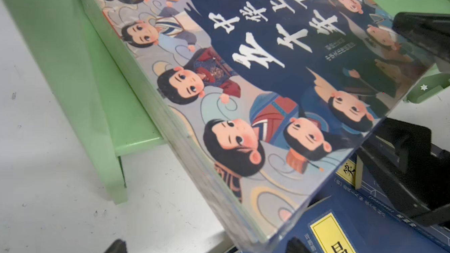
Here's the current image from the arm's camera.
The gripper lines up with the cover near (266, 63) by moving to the right.
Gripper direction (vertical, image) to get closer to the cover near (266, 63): up.
